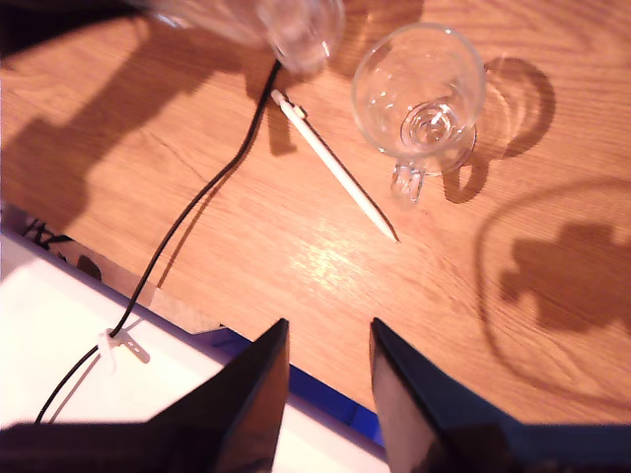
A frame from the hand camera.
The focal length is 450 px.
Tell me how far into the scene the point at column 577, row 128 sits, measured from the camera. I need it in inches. 11.5 inches
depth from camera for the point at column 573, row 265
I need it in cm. 29.3 centimeters
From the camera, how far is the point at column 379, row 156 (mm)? 332 millimeters
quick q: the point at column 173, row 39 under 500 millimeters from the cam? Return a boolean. True
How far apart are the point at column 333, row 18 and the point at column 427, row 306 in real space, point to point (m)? 0.206 meters
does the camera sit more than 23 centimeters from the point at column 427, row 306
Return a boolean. True
